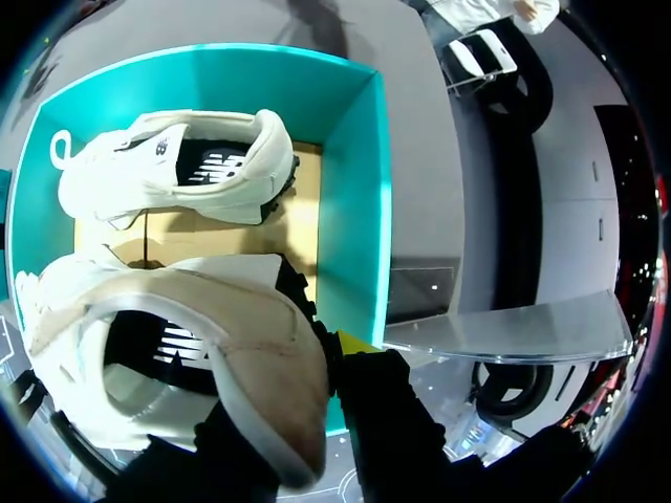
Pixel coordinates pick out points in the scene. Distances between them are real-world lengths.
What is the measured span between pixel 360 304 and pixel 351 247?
0.045 meters

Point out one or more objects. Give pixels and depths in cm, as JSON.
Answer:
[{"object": "shoe", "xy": [169, 169], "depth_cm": 12.0}]

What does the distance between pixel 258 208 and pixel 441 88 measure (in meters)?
0.472

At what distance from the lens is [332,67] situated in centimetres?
12.7

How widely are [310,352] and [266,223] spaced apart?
0.627 ft

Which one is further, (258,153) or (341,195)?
(341,195)

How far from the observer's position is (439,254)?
341mm

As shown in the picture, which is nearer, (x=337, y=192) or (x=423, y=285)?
(x=337, y=192)

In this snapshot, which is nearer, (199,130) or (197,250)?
(199,130)

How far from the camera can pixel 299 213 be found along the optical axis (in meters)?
0.255

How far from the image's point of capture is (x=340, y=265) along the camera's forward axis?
0.646 ft

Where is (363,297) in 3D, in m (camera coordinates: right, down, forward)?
(0.025, 0.033, 0.155)

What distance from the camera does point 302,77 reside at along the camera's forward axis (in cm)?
13.8

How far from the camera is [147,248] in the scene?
7.74 inches

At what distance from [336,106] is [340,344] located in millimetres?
199

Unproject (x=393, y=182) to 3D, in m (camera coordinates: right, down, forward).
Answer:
(0.096, -0.099, 0.303)

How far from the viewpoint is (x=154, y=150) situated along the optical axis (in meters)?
0.117

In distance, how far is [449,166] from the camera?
0.344 metres
